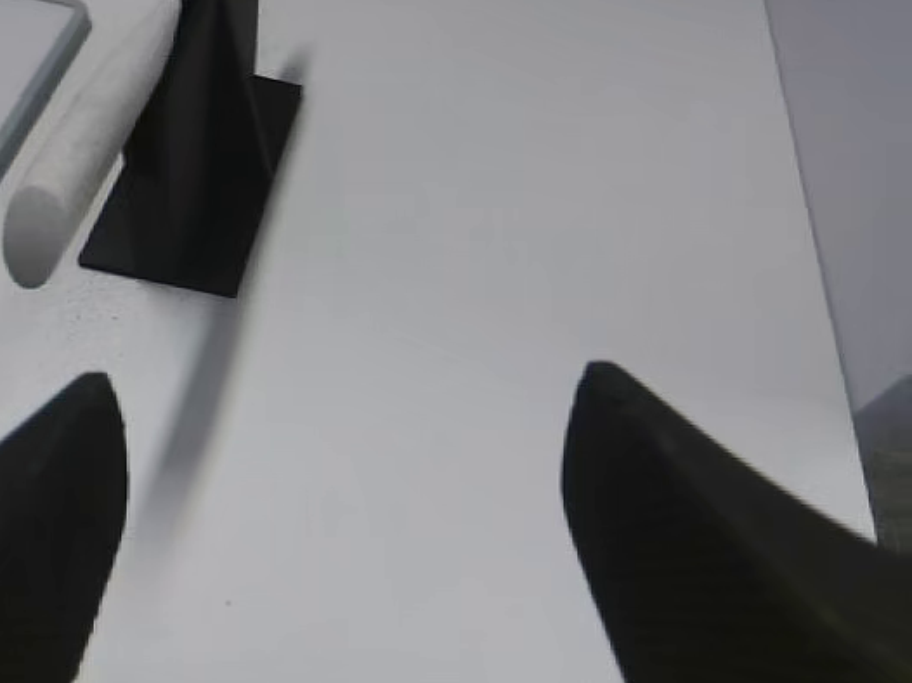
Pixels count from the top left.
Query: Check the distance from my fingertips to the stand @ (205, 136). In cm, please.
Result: around 29.7 cm
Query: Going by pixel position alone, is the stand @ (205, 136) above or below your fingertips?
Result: above
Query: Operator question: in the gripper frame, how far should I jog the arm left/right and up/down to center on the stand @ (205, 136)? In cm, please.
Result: 6.3 cm to the left; 3.9 cm down
